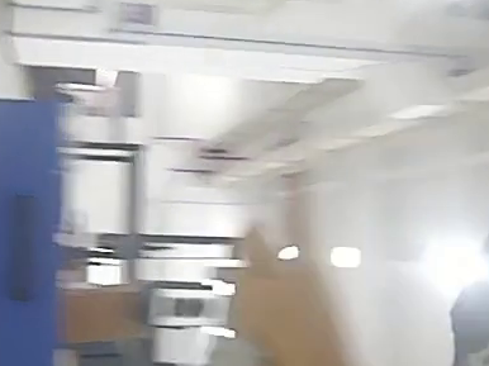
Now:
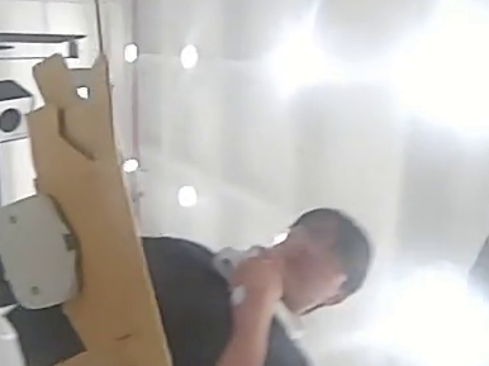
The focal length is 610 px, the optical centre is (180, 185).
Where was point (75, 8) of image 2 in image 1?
[234, 210]
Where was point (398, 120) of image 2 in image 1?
out of view
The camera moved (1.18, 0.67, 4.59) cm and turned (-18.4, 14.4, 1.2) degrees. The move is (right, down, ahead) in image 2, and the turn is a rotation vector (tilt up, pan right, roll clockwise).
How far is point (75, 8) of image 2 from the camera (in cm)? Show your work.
Same point in image 1: (234, 210)
Lens distortion: small
With the camera's turn undone = (234, 210) rotated by (18.4, -14.4, -1.2) degrees = (76, 8)
Disparity in x = 76 - 75 = 1 px, too small to triangulate
Depth: about 835.4 cm
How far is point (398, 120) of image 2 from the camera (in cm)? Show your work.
Same point in image 1: out of view, so can't triangulate
Depth: about 627.9 cm
